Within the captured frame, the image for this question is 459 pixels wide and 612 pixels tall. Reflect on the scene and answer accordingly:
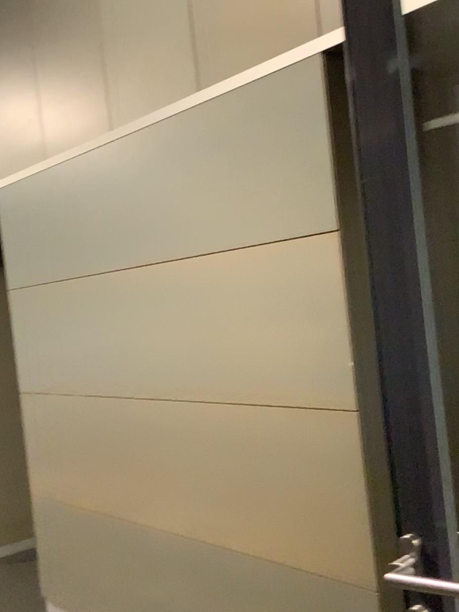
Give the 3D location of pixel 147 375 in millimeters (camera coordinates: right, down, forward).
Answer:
(-302, 256, 2907)

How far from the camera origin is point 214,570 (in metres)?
2.71

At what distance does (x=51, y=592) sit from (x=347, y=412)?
2152 mm

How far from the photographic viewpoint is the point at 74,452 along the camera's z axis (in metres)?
3.40

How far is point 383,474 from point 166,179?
1.26 metres

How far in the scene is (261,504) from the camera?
2.49m

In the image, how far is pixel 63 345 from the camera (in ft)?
11.1

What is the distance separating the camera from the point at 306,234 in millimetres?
2244

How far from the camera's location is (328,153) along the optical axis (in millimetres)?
2141

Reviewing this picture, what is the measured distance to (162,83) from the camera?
106 inches

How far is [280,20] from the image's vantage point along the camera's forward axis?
2.24m

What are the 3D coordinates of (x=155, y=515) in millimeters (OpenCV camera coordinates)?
(-281, 791, 2964)

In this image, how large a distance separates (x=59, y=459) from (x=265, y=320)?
61.3 inches

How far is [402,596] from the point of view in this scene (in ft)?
3.54

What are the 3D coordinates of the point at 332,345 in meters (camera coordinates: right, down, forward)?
(0.29, 0.11, 2.22)

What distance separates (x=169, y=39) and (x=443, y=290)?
1218 millimetres

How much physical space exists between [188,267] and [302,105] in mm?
723

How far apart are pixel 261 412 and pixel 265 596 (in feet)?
1.98
